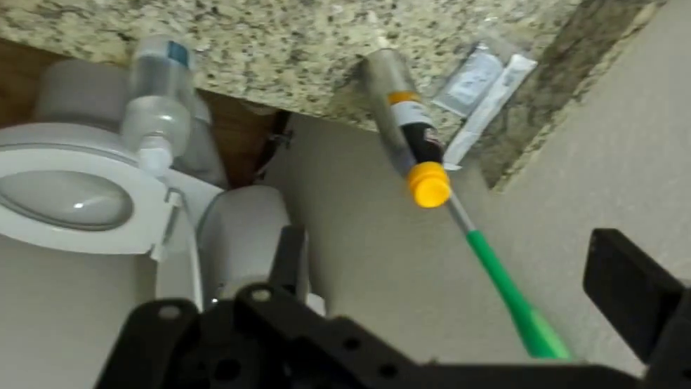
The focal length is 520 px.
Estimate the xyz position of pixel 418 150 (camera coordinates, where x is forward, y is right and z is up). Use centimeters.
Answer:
(47.4, 6.7, 4.1)

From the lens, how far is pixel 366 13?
518 mm

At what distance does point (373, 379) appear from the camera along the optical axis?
0.272 feet

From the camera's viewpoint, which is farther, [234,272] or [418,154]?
[234,272]

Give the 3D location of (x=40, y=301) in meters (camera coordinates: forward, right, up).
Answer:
(1.434, -0.836, -0.294)

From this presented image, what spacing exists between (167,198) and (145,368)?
1.23 m

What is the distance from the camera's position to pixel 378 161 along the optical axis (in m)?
0.97

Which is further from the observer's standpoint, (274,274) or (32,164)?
(32,164)

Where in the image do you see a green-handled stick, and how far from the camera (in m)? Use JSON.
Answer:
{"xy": [515, 297], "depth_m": 0.507}

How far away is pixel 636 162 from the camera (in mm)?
497

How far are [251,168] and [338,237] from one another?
738 millimetres

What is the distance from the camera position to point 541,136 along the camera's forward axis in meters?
0.58

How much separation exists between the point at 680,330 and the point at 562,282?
486mm

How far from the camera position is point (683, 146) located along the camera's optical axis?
46.4 cm

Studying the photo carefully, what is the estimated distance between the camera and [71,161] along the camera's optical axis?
112.0 centimetres

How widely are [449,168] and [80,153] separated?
0.82 meters

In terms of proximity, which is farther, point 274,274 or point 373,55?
point 373,55

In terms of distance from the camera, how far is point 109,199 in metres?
1.31
